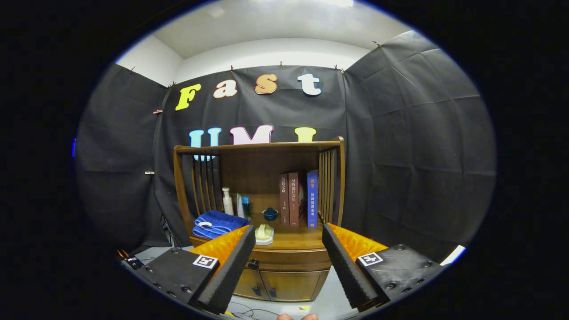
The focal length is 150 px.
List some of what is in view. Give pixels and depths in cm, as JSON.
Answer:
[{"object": "pale soap dish", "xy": [264, 234], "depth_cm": 44.9}, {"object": "small blue bowl", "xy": [268, 216], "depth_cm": 63.2}, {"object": "folded blue towel", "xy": [218, 223], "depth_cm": 46.9}, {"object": "wooden cabinet", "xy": [284, 271], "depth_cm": 41.0}]

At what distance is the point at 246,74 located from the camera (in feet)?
3.321

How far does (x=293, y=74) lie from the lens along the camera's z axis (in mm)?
1029

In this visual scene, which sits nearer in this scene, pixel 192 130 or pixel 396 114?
pixel 396 114

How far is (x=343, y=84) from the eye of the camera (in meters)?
1.044

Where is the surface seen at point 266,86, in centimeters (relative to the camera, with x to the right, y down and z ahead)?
(-17.5, -75.5, 102.1)

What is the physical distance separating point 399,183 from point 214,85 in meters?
1.655

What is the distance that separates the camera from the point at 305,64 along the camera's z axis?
104.1 cm

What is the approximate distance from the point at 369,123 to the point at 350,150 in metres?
0.281

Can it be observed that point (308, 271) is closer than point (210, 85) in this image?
Yes

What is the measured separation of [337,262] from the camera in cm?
8.3

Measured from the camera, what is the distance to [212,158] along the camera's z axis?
0.656 m

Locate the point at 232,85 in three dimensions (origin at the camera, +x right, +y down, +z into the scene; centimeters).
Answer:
(-48.1, -79.9, 101.2)

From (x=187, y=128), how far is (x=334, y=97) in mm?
1287

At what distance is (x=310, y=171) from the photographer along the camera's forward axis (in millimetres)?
574

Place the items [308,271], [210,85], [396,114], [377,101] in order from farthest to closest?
[210,85] > [377,101] > [396,114] > [308,271]

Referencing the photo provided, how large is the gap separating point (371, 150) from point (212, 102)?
132.6cm

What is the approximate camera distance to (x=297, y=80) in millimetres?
1029
